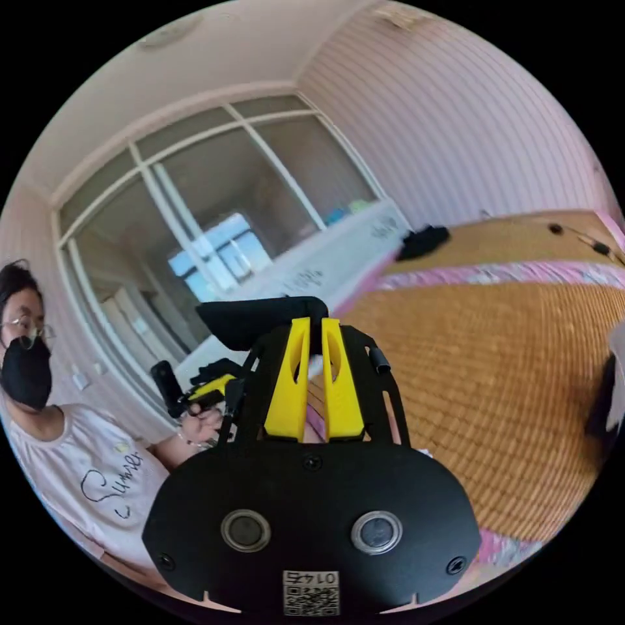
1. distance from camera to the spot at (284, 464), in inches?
1.7 in
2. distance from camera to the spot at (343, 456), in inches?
1.8 in
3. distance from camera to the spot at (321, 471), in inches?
1.6 in
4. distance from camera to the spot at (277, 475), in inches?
1.6 in
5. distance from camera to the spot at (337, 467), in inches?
1.7 in
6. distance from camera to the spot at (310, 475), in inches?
1.6 in
